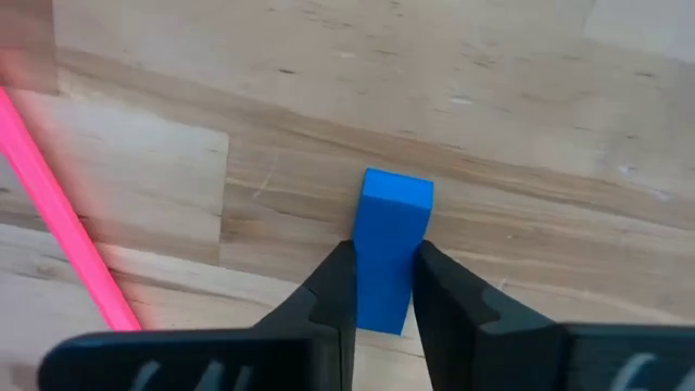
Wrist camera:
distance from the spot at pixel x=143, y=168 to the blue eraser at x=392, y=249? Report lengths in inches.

2.8 inches

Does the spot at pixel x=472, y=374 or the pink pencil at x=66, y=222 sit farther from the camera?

the pink pencil at x=66, y=222

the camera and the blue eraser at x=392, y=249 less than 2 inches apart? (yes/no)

no

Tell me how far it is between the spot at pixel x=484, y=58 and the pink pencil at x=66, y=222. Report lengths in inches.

4.8 inches

